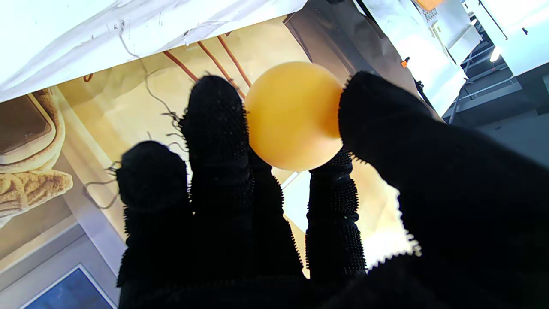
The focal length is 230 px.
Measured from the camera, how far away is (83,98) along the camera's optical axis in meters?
0.447

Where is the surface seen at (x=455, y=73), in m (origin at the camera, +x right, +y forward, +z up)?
(1.871, 2.387, 0.832)

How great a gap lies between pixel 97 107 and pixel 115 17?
18.9 centimetres

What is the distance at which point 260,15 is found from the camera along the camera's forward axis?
64.0 cm

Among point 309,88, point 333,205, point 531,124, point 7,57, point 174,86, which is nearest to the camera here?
point 309,88

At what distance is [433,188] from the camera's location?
0.056 m

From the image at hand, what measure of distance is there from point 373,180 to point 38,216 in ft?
2.541

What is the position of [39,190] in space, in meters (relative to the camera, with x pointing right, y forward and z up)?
(-0.384, 0.379, -0.059)

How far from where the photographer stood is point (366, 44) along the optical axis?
39.77 inches

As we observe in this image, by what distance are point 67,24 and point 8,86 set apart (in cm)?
12.7

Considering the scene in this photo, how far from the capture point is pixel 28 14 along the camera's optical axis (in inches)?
10.33

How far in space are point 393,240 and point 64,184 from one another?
30.98 inches

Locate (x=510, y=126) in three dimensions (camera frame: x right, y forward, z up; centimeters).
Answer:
(408.5, 397.6, 47.8)

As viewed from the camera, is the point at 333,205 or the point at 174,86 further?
the point at 174,86

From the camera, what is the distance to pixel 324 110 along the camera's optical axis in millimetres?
93

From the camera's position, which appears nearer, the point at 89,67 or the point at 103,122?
the point at 89,67

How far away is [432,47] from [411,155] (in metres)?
2.915

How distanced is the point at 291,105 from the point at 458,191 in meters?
0.060

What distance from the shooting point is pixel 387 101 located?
0.069 metres

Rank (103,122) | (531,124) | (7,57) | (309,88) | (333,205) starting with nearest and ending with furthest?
(309,88) < (333,205) < (7,57) < (103,122) < (531,124)

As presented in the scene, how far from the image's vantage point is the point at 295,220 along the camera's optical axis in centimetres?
55.9

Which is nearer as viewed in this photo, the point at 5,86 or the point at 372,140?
the point at 372,140

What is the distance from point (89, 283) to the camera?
1.210ft
